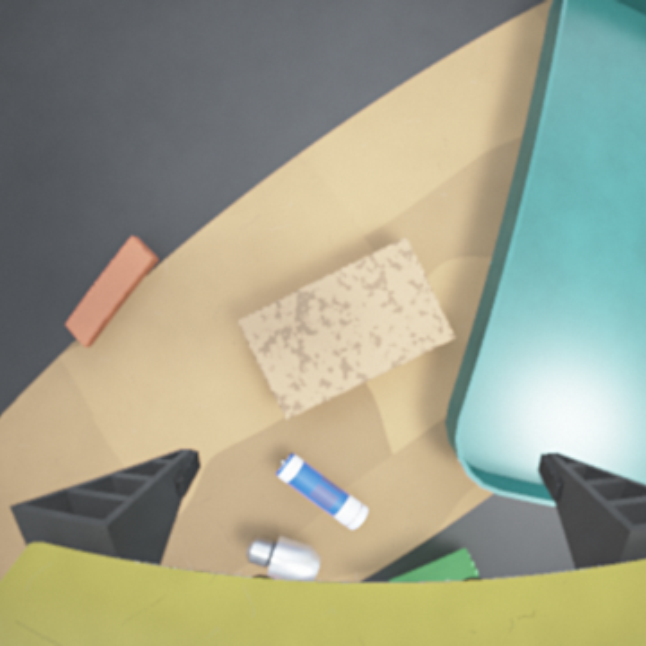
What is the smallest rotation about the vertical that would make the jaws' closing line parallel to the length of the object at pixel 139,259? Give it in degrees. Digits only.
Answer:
47
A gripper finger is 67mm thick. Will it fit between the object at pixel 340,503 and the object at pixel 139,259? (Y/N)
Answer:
Y
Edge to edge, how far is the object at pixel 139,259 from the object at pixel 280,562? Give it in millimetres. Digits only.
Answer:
137
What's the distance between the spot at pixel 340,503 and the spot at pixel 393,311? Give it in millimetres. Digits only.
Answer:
100
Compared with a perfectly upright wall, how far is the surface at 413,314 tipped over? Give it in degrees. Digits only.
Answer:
90
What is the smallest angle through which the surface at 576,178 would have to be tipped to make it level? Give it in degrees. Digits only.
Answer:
0
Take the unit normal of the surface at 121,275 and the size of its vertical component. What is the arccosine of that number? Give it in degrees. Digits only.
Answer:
0
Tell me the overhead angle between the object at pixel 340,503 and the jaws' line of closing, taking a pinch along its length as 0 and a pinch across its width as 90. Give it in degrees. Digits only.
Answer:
38
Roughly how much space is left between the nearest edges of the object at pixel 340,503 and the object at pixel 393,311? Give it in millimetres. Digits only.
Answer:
21
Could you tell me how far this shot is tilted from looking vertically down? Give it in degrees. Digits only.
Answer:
5
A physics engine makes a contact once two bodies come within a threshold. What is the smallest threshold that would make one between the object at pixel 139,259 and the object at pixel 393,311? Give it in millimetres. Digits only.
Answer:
58
